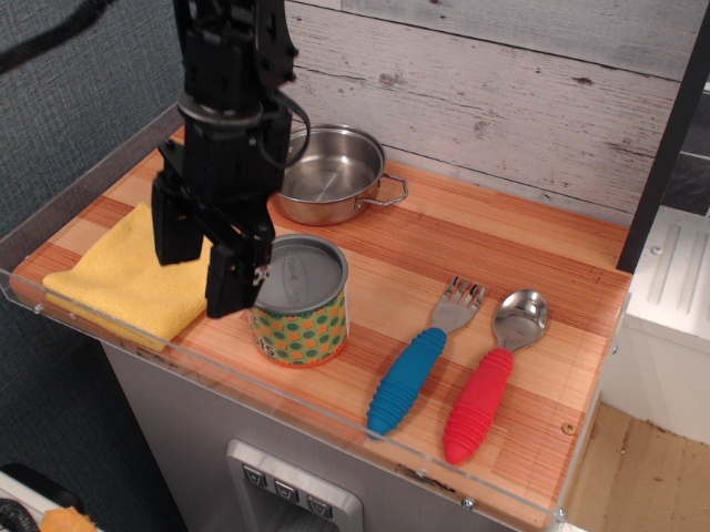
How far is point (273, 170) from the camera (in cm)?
34.9
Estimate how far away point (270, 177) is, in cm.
35.0
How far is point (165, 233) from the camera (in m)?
0.38
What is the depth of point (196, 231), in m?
0.39
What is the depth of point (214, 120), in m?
0.31
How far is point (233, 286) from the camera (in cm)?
35.2
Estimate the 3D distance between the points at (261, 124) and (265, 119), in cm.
0.3
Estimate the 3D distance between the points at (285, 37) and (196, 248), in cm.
14.5
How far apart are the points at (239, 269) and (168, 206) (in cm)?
6.7
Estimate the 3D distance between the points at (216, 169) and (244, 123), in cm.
2.7
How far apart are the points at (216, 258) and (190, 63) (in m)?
0.09
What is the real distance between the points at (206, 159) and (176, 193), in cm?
5.6
